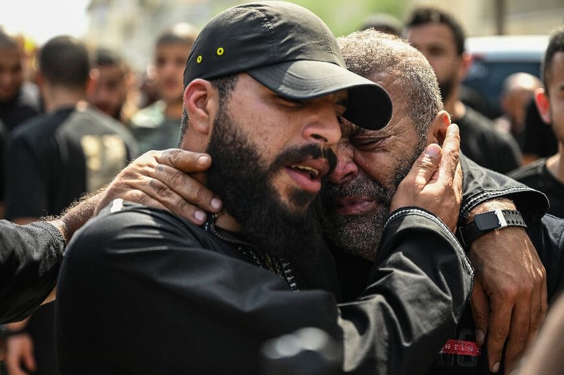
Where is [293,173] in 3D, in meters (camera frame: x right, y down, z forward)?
(0.04, -0.04, 2.50)

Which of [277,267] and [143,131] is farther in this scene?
[143,131]

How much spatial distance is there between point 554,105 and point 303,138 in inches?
93.4

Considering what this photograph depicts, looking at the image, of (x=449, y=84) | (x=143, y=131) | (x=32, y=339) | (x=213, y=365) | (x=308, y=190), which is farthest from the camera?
(x=143, y=131)

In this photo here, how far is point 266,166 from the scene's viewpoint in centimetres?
247

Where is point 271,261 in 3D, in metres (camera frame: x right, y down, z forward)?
(-0.04, 0.25, 2.64)

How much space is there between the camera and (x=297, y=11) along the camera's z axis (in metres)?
2.57

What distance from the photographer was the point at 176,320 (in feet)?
7.02

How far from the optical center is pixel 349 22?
31.1 metres

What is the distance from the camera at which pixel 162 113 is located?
7852 millimetres

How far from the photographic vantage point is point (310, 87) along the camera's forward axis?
7.81ft

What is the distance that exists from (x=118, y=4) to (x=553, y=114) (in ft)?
219

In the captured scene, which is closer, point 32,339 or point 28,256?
point 28,256

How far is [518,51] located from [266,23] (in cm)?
823

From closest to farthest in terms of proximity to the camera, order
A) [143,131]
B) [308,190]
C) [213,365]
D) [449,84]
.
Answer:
[213,365] < [308,190] < [449,84] < [143,131]

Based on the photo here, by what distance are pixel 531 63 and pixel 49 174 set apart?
6534 mm

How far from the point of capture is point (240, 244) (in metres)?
2.55

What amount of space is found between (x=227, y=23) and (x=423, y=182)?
818mm

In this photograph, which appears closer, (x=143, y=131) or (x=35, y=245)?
(x=35, y=245)

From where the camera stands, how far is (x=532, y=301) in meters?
2.63

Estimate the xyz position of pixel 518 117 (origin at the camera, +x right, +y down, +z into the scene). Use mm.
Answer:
(2716, -805, 9180)

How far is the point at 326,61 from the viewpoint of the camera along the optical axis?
8.33 feet

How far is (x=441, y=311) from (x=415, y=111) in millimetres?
975
